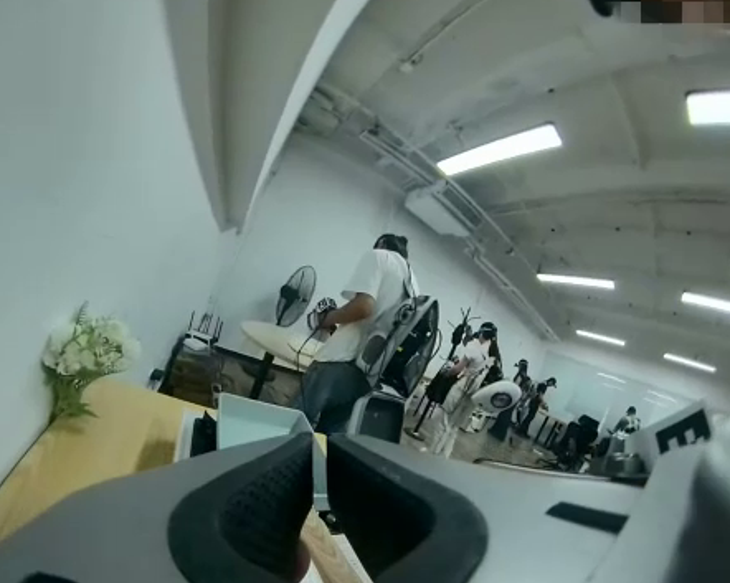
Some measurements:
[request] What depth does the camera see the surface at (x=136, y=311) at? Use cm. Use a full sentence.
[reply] The estimated depth of the surface at (x=136, y=311) from the camera is 52.2 centimeters.
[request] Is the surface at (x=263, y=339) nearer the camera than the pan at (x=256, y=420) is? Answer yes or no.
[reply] No
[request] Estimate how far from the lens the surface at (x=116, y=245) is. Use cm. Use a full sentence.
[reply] Looking through the camera, the surface at (x=116, y=245) is about 30.8 centimeters away.
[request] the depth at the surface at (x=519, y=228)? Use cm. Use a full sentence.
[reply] Seen from the camera, the surface at (x=519, y=228) lies at a depth of 396.0 centimeters.
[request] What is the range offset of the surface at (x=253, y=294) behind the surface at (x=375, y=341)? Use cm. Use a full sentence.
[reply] The additional distance from the camera to the surface at (x=253, y=294), beyond the surface at (x=375, y=341), is 181.8 centimeters.
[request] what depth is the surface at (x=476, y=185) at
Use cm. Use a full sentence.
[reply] Looking through the camera, the surface at (x=476, y=185) is about 334.1 centimeters away.
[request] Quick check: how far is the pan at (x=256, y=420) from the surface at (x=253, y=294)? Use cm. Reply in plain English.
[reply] Straight-line distance, the pan at (x=256, y=420) to the surface at (x=253, y=294): 271.8 centimeters.
